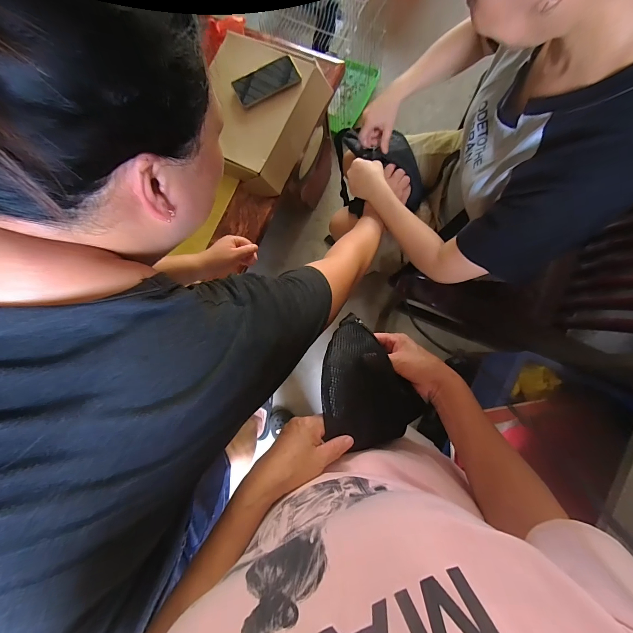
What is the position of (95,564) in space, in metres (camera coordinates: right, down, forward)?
(-0.172, 0.193, 0.242)

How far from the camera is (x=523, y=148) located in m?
0.43

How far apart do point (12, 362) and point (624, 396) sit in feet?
2.53

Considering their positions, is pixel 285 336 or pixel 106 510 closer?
pixel 106 510

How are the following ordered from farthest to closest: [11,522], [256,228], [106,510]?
[256,228], [106,510], [11,522]

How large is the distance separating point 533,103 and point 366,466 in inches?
20.89

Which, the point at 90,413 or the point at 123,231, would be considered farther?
the point at 123,231

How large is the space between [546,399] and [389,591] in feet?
1.79

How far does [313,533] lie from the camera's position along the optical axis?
0.22 metres

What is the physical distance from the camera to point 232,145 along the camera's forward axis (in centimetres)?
76.8

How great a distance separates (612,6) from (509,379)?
1.686ft

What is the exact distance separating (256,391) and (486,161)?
1.698 feet

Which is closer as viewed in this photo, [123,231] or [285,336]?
[123,231]

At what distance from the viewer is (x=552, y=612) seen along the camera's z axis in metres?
0.16

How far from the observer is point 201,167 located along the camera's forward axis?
266 mm

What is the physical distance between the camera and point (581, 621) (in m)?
0.15

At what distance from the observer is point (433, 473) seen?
1.260 feet

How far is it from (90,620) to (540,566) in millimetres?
359

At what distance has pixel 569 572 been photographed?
0.663 ft

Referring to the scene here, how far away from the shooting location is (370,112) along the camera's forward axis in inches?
26.87

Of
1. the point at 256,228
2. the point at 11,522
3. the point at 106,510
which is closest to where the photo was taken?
the point at 11,522

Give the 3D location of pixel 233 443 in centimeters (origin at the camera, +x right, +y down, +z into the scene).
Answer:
(-22.0, 33.7, 82.4)

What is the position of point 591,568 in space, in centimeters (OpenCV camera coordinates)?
(18.1, 16.5, 20.4)
